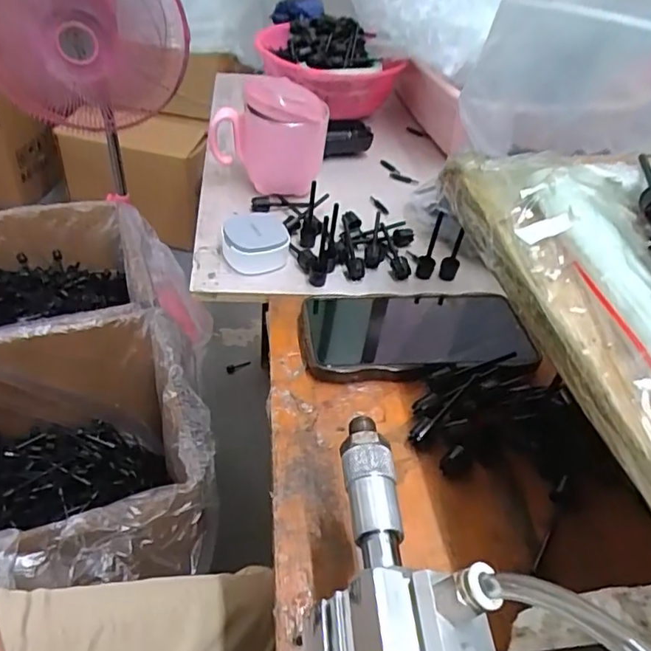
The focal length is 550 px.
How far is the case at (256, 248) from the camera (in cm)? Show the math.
Opposite edges: (221, 243), (289, 243)
Real size ≈ 5.9 cm
Size in the image = 289 − 221 = 68 px
Distance from the camera = focal length × real size ÷ size in the image = 550 × 5.9 ÷ 68 = 47.7 cm
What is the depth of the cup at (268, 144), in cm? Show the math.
Opposite edges: (208, 136), (326, 136)
Real size ≈ 11.5 cm
Size in the image = 326 − 208 = 118 px
Distance from the camera = focal length × real size ÷ size in the image = 550 × 11.5 ÷ 118 = 53.6 cm
